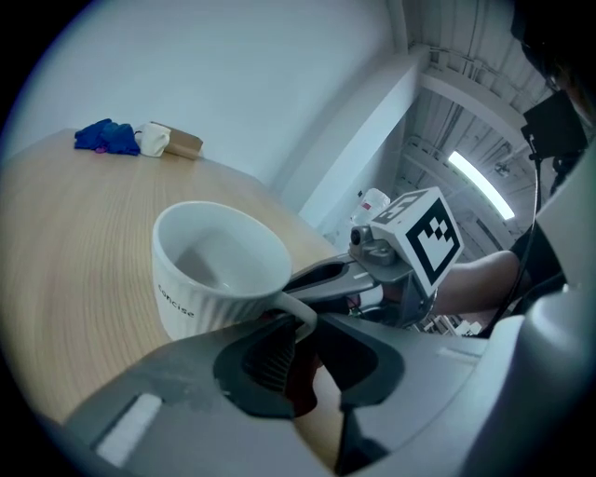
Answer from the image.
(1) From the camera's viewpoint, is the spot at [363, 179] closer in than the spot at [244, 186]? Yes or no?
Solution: no
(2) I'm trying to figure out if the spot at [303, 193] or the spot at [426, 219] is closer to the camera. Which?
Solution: spot at [426, 219]
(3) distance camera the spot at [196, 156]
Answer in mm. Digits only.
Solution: 463
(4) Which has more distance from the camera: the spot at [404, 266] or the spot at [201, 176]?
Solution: spot at [201, 176]
